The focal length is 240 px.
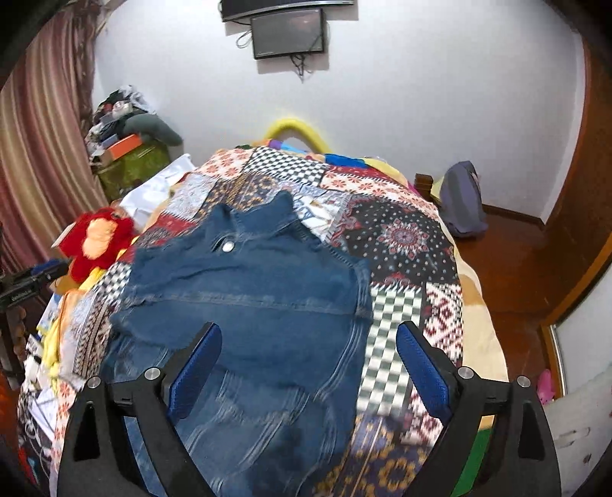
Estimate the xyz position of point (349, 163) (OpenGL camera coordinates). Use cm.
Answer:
(12.8, 29.3, -68.8)

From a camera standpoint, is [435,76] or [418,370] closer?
[418,370]

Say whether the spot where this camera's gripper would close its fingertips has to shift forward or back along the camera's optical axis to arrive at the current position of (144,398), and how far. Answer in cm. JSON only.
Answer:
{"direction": "back", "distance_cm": 7.7}

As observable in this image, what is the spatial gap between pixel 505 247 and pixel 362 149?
3.879 ft

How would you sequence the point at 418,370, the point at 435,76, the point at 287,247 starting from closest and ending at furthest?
the point at 418,370, the point at 287,247, the point at 435,76

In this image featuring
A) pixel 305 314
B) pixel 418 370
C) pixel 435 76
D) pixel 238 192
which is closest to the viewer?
pixel 418 370

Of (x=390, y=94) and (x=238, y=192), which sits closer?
(x=238, y=192)

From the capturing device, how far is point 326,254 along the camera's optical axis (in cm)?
38.4

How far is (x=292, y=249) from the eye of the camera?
38.9 centimetres

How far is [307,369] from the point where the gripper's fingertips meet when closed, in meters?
0.178

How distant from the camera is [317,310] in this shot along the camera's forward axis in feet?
1.015

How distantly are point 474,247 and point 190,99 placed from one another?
211.3 cm

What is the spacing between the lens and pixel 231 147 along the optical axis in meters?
1.465

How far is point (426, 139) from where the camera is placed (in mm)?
1190

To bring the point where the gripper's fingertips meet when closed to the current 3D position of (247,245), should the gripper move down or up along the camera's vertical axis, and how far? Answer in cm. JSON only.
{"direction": "up", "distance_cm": 5.6}

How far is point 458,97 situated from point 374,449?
5.209 ft

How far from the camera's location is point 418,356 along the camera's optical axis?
0.275 feet

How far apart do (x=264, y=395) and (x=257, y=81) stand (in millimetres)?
1524

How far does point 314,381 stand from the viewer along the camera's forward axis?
0.262 meters

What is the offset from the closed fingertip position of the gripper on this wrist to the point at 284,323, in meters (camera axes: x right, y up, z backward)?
(-0.035, -0.053, -0.180)

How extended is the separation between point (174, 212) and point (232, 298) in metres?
0.415

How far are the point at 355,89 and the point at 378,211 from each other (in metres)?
1.040

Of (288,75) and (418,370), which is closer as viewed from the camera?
(418,370)

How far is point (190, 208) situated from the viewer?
0.596 metres

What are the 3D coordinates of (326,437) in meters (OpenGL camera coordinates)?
(0.020, -0.205, -0.208)

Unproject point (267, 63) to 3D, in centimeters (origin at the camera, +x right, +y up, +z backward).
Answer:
(-24.4, 113.6, -101.2)

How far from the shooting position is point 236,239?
40.8 centimetres
